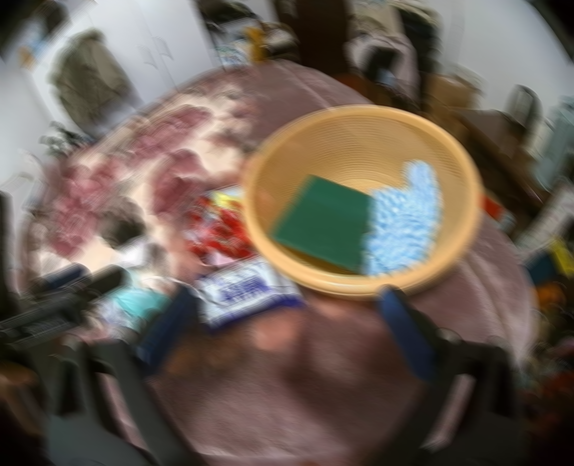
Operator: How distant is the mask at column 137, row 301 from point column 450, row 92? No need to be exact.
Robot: around 148 centimetres
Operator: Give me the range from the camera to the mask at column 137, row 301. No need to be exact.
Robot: around 25 centimetres
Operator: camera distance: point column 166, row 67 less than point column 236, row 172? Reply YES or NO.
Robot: NO
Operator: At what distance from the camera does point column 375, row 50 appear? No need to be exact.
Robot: around 94 centimetres
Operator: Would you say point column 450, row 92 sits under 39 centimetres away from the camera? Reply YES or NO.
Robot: NO
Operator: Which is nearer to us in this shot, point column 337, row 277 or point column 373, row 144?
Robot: point column 337, row 277
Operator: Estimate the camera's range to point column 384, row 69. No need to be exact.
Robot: around 101 centimetres
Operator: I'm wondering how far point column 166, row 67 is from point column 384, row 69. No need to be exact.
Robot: around 150 centimetres
